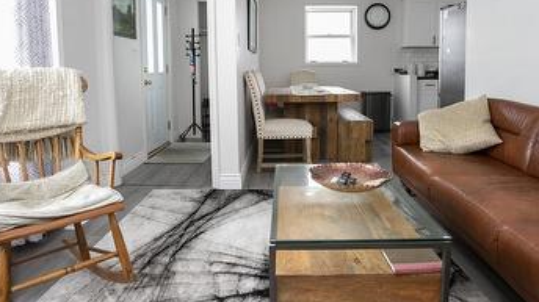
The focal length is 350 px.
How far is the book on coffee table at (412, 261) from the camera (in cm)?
129.2
